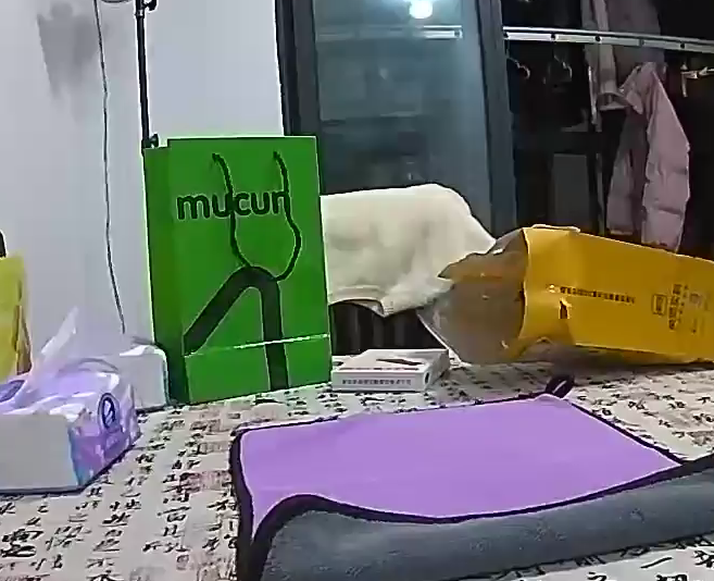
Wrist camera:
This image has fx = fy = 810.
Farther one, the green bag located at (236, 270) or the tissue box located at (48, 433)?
the green bag
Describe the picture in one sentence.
A purple and grey cloth lies on a table covered with a character-print tablecloth, with a green paper bag, a tissue box, a small flat box and a yellow bag lying on its side around it.
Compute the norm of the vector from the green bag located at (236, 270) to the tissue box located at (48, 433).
35cm
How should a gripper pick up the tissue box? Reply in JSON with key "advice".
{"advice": "Grip it gently by its sides so it isn't crushed, and avoid pulling on the tissue sticking out of the top."}
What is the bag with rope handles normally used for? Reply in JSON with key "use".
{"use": "carrying shopping or gifts"}
